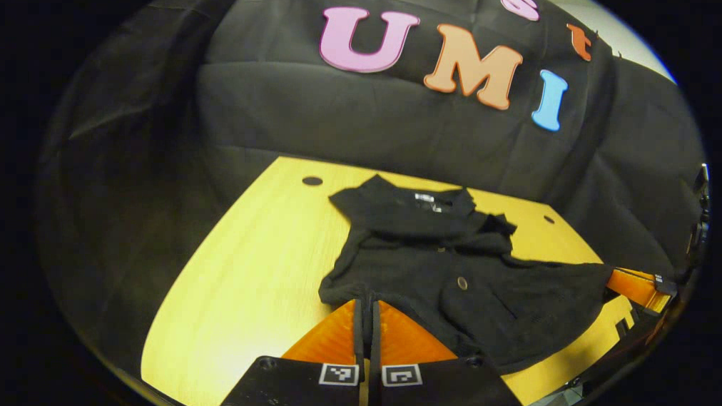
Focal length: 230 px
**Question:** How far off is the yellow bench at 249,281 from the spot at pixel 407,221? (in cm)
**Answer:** Best guess: 27.1 centimetres.

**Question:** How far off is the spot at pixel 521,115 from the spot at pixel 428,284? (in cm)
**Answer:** Best guess: 77.3 centimetres.

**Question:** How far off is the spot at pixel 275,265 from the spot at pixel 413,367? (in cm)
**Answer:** Best guess: 26.8 centimetres.

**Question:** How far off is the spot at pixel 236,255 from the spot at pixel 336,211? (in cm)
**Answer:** Best guess: 21.8 centimetres.

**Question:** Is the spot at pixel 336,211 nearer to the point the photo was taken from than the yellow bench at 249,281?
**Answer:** no

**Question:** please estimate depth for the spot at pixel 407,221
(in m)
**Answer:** Approximately 0.380 metres.

